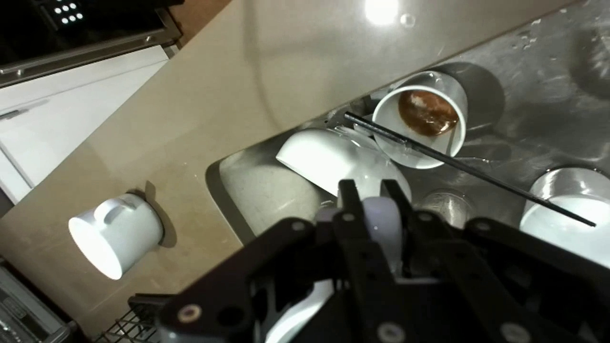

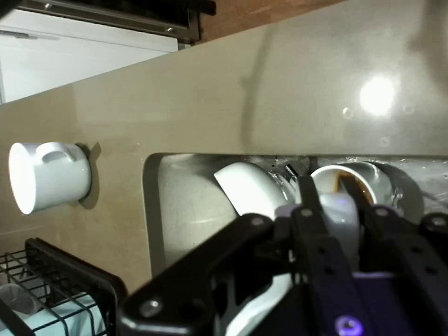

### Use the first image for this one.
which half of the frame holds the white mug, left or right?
Left.

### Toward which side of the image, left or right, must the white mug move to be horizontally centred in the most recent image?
Right.

